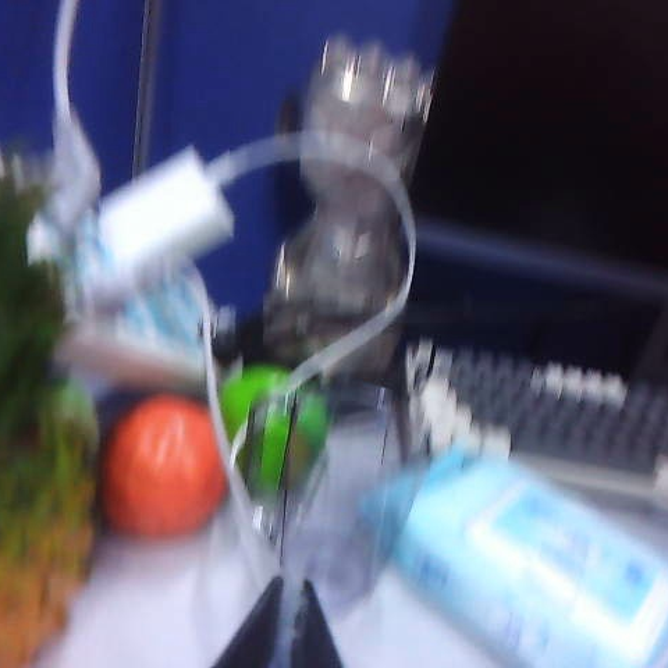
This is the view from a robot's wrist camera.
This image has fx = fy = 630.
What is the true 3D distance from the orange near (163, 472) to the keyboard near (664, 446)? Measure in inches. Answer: Taking depth into account, the orange near (163, 472) and the keyboard near (664, 446) are 16.1 inches apart.
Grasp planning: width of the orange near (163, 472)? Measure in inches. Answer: The estimated width of the orange near (163, 472) is 2.5 inches.
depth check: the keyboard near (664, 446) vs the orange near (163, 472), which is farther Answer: Between the keyboard near (664, 446) and the orange near (163, 472), the one lying at greater depth is the keyboard.
